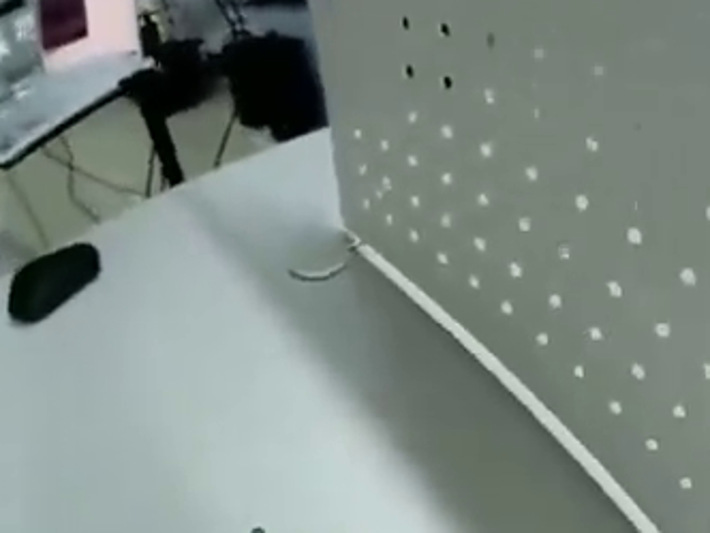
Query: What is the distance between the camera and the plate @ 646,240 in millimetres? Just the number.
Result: 142
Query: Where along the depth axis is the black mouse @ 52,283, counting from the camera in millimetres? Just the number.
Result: 331
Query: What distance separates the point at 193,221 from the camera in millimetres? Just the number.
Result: 413
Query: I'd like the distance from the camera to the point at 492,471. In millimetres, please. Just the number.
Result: 211
